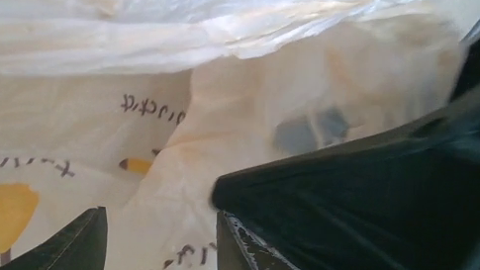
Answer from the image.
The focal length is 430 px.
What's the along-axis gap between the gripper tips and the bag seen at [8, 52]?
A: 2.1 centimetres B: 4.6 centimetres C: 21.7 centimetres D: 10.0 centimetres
D
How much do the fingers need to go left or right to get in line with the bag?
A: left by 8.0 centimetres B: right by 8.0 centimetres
A
